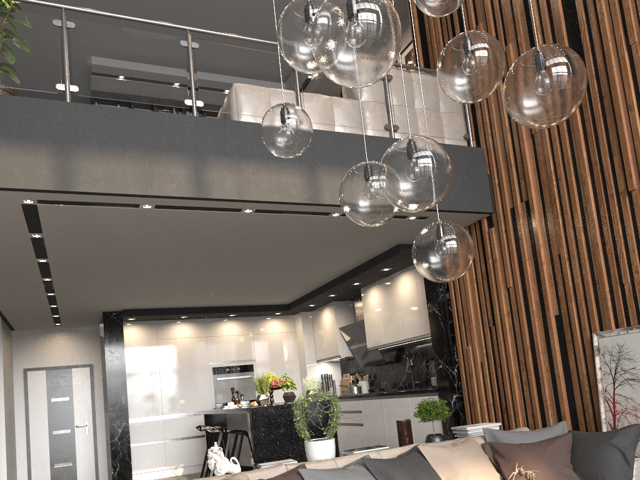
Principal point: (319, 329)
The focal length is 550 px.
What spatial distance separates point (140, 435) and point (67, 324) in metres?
2.11

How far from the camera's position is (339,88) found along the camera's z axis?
14.7 feet

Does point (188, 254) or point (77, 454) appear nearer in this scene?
point (188, 254)

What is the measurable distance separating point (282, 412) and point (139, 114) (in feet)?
9.83

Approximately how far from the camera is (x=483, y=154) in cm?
489

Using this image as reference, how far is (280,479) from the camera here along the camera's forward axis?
10.0 ft

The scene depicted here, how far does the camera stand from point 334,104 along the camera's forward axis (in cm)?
443

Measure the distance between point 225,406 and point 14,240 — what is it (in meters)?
3.14

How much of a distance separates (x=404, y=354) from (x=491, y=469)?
3701mm

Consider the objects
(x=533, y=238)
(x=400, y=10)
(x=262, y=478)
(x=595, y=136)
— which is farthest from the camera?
(x=400, y=10)

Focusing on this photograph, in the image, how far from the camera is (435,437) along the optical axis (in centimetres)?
413

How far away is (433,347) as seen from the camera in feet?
18.2

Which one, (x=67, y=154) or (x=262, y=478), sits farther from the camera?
(x=67, y=154)

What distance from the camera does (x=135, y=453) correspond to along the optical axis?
779cm

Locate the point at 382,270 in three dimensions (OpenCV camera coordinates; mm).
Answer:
(713, -674, 6272)

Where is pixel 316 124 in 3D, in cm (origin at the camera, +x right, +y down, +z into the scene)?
(-3, -163, 436)

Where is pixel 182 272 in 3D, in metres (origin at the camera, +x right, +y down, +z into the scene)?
(-1.46, -0.61, 5.82)

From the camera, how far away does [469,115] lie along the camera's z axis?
16.3ft

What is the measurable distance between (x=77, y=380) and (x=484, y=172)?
681cm

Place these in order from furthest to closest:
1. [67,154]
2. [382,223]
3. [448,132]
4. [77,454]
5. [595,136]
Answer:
[77,454] → [448,132] → [595,136] → [67,154] → [382,223]

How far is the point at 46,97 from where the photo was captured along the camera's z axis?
8.08 meters

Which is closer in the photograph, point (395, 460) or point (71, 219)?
point (395, 460)

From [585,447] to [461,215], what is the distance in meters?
2.25
